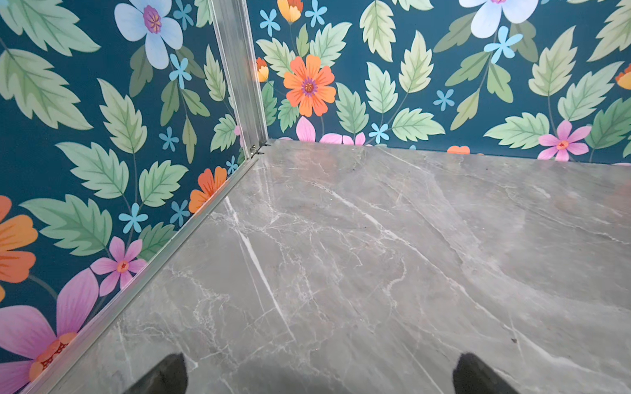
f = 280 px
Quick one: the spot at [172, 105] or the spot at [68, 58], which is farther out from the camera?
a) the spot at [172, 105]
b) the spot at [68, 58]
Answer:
a) the spot at [172, 105]
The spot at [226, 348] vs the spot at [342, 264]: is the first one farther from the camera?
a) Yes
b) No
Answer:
b) No
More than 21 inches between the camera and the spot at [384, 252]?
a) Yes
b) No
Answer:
b) No
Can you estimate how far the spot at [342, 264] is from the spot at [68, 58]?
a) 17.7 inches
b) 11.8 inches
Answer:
b) 11.8 inches
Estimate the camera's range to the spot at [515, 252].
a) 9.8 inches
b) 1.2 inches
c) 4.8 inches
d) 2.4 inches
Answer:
a) 9.8 inches
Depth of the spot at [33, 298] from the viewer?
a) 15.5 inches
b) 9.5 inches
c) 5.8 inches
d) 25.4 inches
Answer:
b) 9.5 inches
